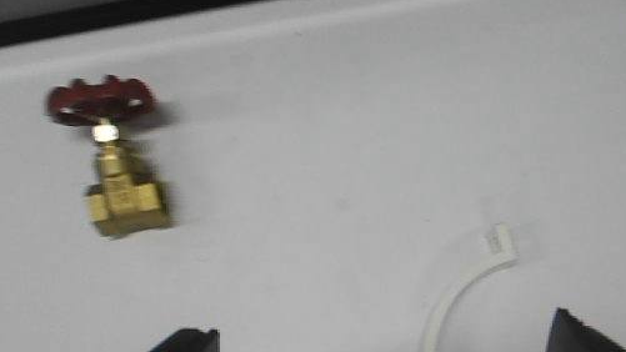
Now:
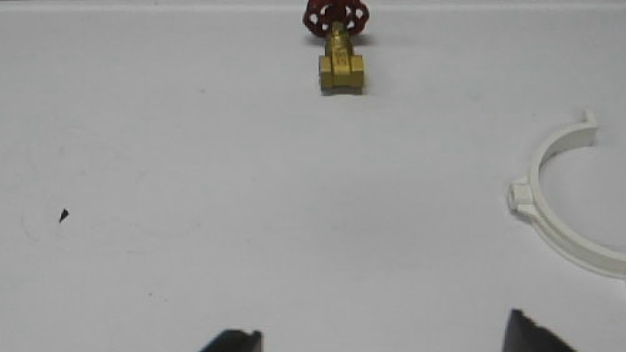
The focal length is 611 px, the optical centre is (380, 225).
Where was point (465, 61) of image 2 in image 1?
[322, 132]
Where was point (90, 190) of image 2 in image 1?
out of view
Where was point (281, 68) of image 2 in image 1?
[38, 194]
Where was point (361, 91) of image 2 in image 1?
[167, 222]
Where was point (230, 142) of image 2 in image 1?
out of view
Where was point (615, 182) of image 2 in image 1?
[544, 329]
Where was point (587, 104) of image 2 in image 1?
[503, 186]
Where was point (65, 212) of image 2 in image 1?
out of view
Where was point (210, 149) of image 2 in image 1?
out of view
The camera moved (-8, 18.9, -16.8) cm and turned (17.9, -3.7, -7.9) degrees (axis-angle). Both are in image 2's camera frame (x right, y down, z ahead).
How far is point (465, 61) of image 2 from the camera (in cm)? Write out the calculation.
Match in image 1: (322, 132)
Lens distortion: small
Corrected for the turn = (322, 132) rotated by (-17.9, 3.7, 7.9) degrees = (362, 320)
Disparity in y = 320 − 61 = 259 px
Pixels from centre = 320 − 225 = 95 px
Depth = (focal length × move down − pixels from centre × move ahead) ÷ disparity = (611 × 18.9 − 95 × (-16.8)) ÷ 259 = (11547.9 − (-1596)) ÷ 259 = 13143.9 ÷ 259 = 50.7 cm
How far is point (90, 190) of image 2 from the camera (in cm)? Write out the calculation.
Match in image 1: out of view, so can't triangulate
Depth ≈ 41.0 cm
